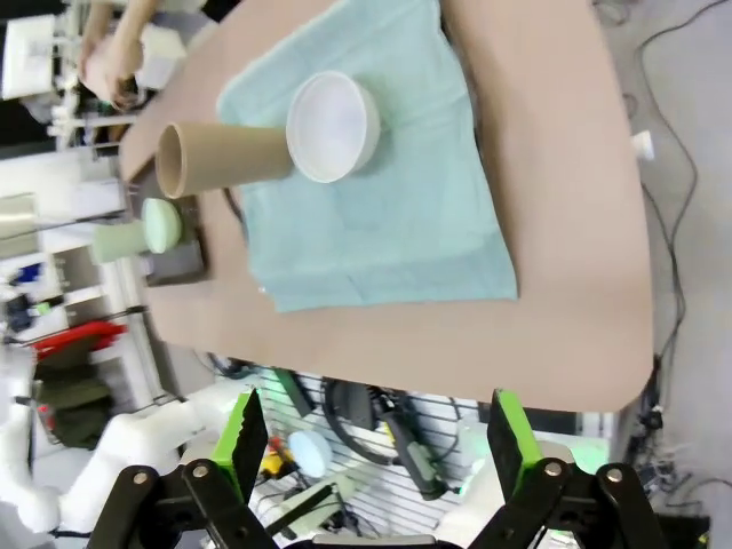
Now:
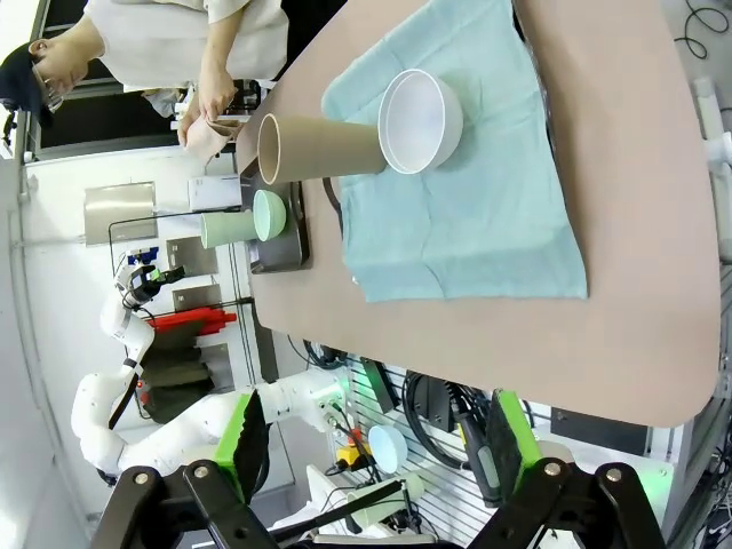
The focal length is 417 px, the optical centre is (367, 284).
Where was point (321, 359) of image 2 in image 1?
[230, 370]
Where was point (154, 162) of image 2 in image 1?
[34, 171]
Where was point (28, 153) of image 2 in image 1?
out of view
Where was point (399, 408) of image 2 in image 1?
[317, 412]
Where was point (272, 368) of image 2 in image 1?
[171, 379]
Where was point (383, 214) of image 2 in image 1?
[291, 222]
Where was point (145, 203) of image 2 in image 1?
[26, 215]
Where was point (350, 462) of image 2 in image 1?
[274, 471]
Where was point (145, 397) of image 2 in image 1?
[51, 421]
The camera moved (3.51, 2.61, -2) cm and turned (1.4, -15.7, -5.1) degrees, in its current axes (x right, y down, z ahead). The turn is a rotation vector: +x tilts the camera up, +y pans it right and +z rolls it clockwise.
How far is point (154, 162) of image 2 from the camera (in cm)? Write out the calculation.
Match in image 1: (34, 171)
Lens distortion: too large to triangulate
Estimated depth: about 395.1 cm
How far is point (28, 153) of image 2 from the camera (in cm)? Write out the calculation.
Match in image 1: out of view, so can't triangulate
Estimated depth: about 323.4 cm
